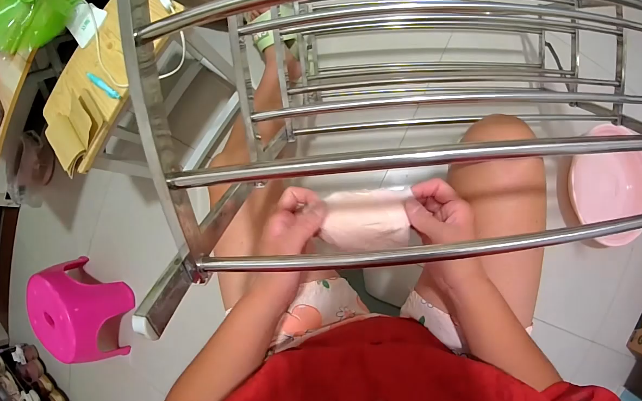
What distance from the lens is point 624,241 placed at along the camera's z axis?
655 mm

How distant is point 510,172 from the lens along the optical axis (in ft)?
1.036

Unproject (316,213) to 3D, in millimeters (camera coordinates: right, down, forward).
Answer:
(-5, 12, 324)

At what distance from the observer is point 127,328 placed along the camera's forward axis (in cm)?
97.1

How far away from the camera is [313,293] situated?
46.2 cm

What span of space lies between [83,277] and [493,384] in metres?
1.246

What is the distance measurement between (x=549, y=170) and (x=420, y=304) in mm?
661

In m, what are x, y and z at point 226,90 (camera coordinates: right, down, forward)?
(-0.261, -0.293, 0.846)

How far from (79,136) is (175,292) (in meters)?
0.452

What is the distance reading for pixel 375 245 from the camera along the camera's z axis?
1.126 ft

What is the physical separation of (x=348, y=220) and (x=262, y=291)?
10.9 cm

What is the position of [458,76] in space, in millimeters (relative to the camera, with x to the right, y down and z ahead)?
(298, -273, 650)

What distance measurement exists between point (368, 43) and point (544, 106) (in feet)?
1.856

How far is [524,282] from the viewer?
323 mm

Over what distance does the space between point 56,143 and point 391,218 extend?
0.595 meters

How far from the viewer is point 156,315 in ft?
0.569

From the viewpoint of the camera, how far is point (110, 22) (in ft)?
1.595

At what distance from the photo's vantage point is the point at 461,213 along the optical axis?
0.314 m
